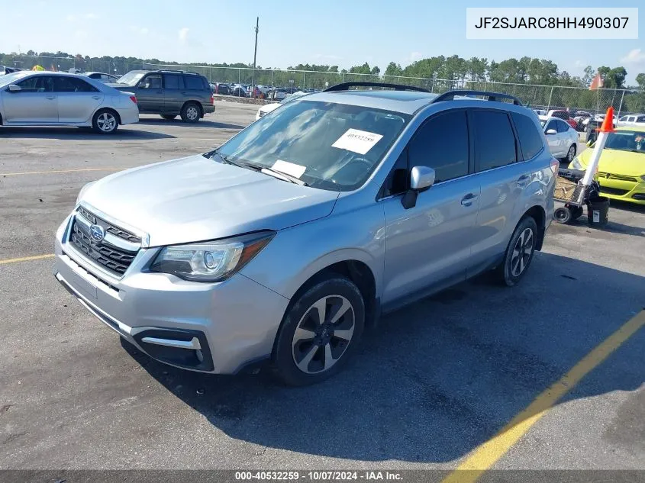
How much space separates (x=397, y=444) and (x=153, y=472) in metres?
1.35

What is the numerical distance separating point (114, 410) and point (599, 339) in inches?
157

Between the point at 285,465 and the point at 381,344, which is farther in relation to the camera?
the point at 381,344

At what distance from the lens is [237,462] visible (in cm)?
296

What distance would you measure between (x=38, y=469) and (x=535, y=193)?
4.96 m

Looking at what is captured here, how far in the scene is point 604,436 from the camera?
3445 mm

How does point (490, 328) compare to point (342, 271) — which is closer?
point (342, 271)

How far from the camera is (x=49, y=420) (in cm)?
317

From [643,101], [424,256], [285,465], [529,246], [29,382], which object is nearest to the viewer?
[285,465]

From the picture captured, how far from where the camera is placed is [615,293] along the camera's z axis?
605 cm

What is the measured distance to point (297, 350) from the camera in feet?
11.6

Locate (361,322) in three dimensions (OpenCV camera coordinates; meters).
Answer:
(0.27, 0.56, 3.86)

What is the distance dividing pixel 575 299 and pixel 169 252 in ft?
14.5

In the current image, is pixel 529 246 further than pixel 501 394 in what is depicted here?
Yes

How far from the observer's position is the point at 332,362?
3764 mm

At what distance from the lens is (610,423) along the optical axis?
3588mm

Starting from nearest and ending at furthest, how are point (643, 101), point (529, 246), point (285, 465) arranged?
1. point (285, 465)
2. point (529, 246)
3. point (643, 101)

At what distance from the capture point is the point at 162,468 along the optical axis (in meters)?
2.87

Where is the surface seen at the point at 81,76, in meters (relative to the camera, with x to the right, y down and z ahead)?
(-6.30, -4.30, 14.46)

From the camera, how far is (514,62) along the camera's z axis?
62.8m

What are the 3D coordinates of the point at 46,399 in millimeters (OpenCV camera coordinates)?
(-1671, 955, 3350)

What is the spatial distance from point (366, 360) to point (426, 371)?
0.45 metres

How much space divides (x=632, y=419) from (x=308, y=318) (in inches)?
88.5
